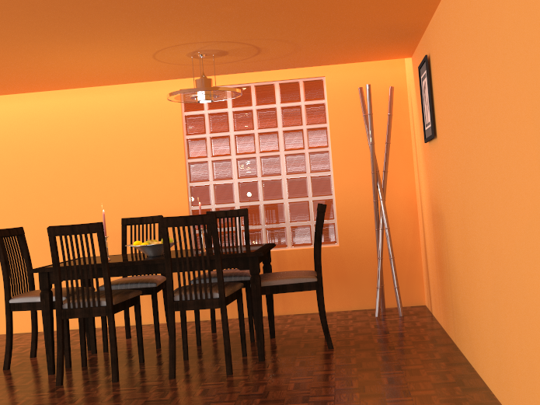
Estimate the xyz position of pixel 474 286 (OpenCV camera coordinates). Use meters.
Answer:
(0.89, 0.36, 2.97)

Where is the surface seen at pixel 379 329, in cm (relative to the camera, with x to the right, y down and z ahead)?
(67, 78, 422)

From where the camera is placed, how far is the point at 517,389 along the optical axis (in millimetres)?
2335

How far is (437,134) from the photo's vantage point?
12.0 ft

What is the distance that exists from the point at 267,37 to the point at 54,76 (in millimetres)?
1474

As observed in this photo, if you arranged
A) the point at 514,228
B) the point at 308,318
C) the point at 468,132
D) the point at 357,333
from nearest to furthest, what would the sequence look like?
the point at 514,228, the point at 468,132, the point at 357,333, the point at 308,318

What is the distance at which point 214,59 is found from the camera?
4.14 m

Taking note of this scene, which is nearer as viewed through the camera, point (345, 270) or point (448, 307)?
point (448, 307)

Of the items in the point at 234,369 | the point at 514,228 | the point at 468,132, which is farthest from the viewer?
the point at 234,369

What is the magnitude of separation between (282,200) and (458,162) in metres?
2.10

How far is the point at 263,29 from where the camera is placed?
3486 mm

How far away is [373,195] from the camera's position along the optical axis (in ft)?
15.4

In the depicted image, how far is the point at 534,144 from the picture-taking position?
1.87 metres

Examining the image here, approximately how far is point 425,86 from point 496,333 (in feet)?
5.60

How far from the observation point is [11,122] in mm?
5257

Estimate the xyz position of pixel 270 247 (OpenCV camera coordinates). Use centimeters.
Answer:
(1, 26, 403)

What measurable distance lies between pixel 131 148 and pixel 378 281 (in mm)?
2058

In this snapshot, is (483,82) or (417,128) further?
(417,128)

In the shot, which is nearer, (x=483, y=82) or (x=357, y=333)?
(x=483, y=82)

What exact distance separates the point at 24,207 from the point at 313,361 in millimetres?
2773

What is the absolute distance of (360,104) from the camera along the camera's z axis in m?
4.98

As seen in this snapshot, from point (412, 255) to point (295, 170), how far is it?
104 cm

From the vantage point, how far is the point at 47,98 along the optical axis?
523cm
